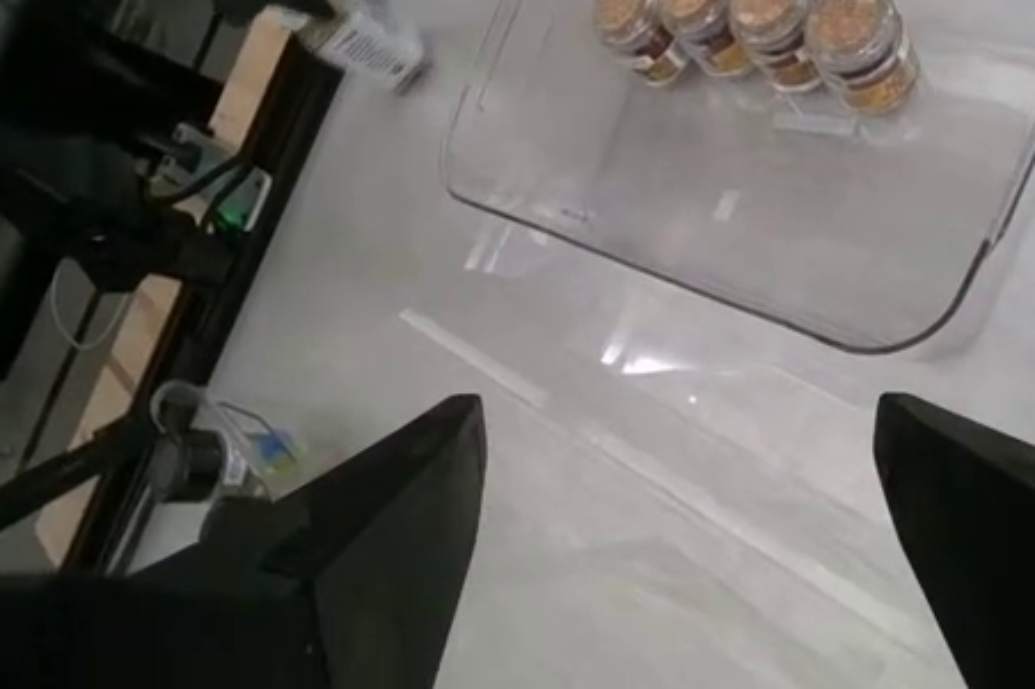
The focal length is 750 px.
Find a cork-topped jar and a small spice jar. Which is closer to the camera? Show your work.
Cork-topped jar: at (633, 33), depth ≈ 38.1 cm
Small spice jar: at (862, 51), depth ≈ 31.2 cm
Comparison: 31.2 < 38.1
Closer: small spice jar
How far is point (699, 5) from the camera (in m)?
0.36
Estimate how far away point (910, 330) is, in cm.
33.8
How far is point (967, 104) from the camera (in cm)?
34.4
